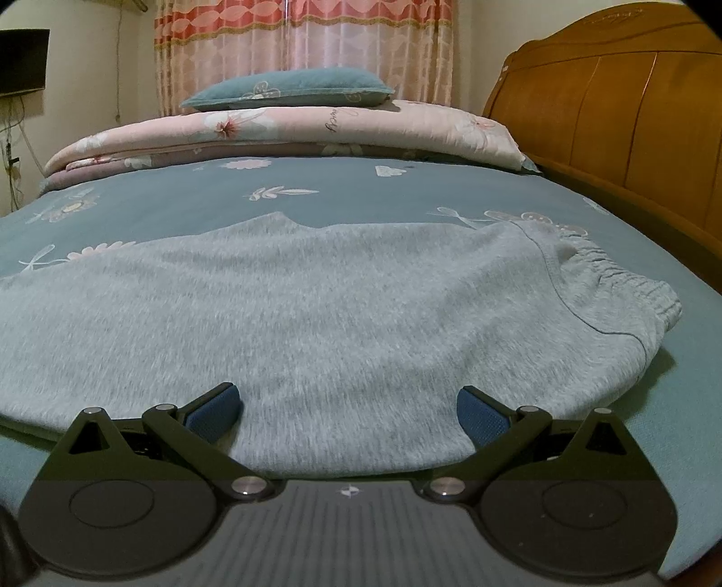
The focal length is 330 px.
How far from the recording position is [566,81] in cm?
71.2

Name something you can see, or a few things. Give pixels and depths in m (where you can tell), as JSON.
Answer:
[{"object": "wooden headboard", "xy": [622, 113]}, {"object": "teal pillow", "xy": [289, 88], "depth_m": 0.883}, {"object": "blue patterned bedsheet", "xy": [225, 190], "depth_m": 0.551}, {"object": "folded pink floral quilt", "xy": [315, 131], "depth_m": 0.874}]

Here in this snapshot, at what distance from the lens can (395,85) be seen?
2052 millimetres

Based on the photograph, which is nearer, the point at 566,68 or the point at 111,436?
the point at 111,436

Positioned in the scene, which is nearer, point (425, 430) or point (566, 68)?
point (425, 430)

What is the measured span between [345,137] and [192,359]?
884mm

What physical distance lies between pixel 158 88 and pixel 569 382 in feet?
10.258

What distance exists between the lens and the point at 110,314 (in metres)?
0.204

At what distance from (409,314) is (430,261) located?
0.072m

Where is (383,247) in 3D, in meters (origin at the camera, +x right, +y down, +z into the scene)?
(0.027, -0.050, 0.266)

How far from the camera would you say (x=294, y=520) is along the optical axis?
48mm

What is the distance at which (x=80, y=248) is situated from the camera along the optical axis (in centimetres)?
34.3

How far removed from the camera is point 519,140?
1.058 metres

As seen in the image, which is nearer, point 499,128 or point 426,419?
point 426,419

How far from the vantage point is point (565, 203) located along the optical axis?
1.856 feet

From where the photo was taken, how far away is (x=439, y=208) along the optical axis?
18.15 inches

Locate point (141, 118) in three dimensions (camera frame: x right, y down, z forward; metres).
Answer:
(-1.797, -1.657, 2.132)

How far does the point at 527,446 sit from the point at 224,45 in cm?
289.1
